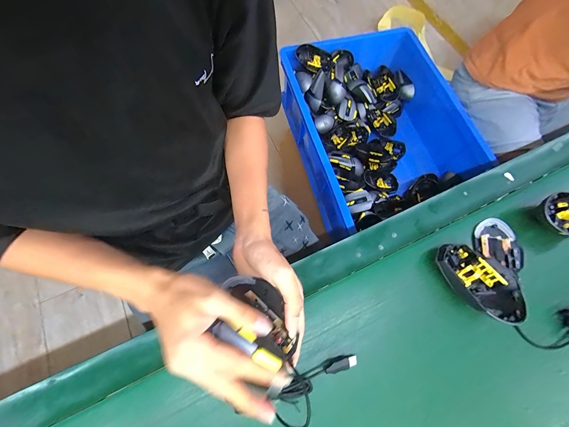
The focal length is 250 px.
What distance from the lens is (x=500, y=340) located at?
0.346 metres

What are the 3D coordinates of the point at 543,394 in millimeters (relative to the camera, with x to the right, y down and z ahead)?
(341, 238, 328)

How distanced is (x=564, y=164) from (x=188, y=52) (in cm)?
63.9

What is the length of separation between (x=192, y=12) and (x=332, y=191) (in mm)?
471

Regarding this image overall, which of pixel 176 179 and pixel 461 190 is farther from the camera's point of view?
pixel 461 190

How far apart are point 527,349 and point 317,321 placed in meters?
0.290

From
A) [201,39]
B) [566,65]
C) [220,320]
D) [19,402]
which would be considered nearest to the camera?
[201,39]

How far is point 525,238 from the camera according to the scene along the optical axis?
40.0 centimetres

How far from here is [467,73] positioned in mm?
735

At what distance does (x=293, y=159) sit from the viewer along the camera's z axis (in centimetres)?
85.4

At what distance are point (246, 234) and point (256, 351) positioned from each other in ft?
0.426

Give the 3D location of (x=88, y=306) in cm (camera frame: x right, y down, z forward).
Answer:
(-78.7, 37.4, 100.4)

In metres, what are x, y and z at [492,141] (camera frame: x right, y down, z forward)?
(0.585, -0.202, 0.701)

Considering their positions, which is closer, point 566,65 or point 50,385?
point 50,385

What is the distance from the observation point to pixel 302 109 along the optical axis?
0.682m

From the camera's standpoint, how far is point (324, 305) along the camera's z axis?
1.178 ft

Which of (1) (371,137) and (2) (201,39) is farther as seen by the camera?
(1) (371,137)

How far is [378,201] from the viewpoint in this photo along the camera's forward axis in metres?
0.677

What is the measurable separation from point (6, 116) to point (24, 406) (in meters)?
0.350

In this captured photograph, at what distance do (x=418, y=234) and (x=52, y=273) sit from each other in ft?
1.623

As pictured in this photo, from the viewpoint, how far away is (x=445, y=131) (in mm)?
748

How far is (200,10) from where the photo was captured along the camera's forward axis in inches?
7.73

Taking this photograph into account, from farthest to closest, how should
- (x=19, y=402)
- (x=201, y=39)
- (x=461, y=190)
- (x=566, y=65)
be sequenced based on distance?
(x=566, y=65), (x=461, y=190), (x=19, y=402), (x=201, y=39)
